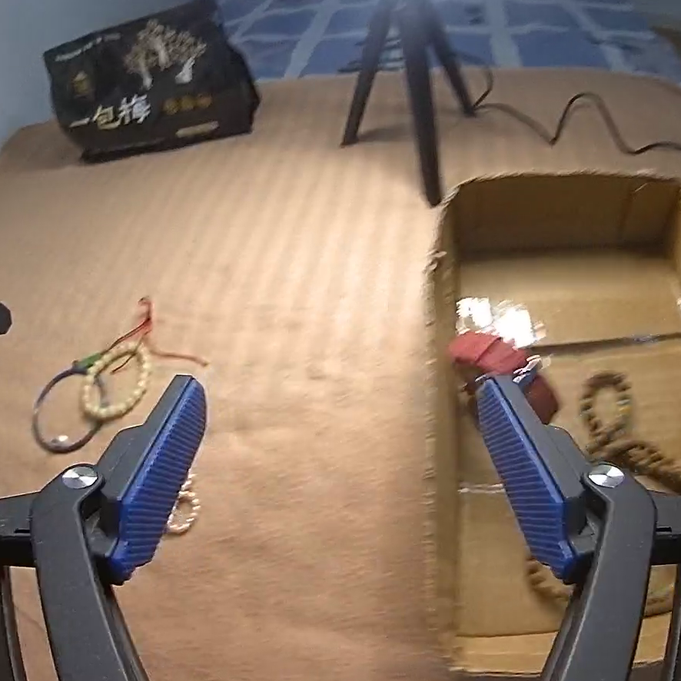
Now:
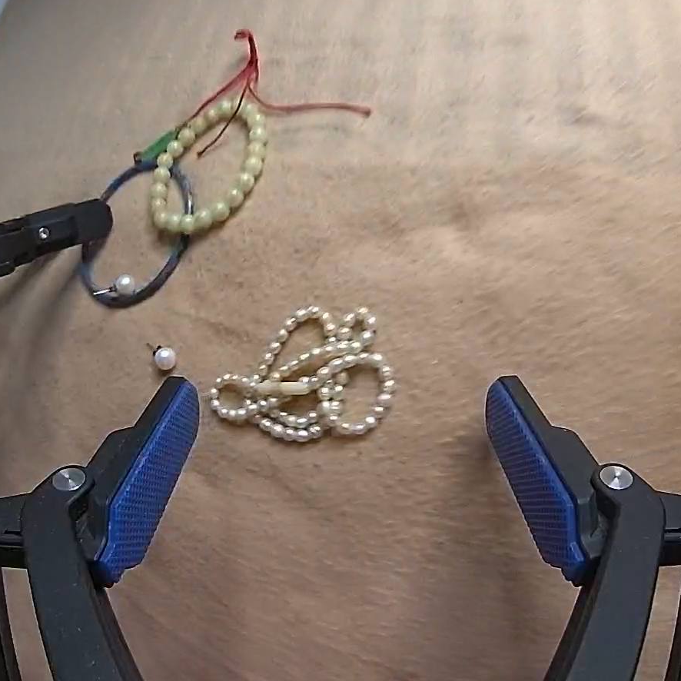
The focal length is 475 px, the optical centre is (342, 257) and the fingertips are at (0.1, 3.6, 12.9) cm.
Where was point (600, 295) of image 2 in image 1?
[308, 472]
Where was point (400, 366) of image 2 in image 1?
[202, 499]
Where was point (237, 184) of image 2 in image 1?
[132, 395]
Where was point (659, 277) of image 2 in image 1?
[342, 464]
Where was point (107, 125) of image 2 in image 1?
[56, 333]
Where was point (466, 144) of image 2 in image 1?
[252, 388]
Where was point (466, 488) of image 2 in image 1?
[232, 564]
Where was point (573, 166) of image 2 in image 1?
[305, 404]
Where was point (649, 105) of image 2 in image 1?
[360, 367]
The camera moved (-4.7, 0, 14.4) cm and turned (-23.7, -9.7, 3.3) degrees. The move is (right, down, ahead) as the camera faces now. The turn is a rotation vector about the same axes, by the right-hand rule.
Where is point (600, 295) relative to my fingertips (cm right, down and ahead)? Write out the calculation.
Match in image 1: (308, 472)
Lens distortion: too large to triangulate
Depth ≈ 12.4 cm
Right of the camera ≈ 7.6 cm
Down from the camera ≈ 1.1 cm
Offset = (right, down, depth) − fingertips = (7.6, 1.1, 12.4) − (0.1, 3.6, 12.9) = (7.5, -2.5, -0.5) cm
If I closed now, would that point be between the fingertips? no
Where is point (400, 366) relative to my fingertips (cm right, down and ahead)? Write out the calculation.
Match in image 1: (202, 499)
Lens distortion: too large to triangulate
Depth ≈ 14.1 cm
Right of the camera = (x − centre x) × depth / focal length = (400 − 342) × 14.1 / 475 = 1.7 cm
Down from the camera = (y − centre y) × depth / focal length = (366 − 257) × 14.1 / 475 = 3.2 cm
Offset = (right, down, depth) − fingertips = (1.7, 3.2, 14.1) − (0.1, 3.6, 12.9) = (1.6, -0.4, 1.2) cm
If I closed now, would that point be between the fingertips? maybe
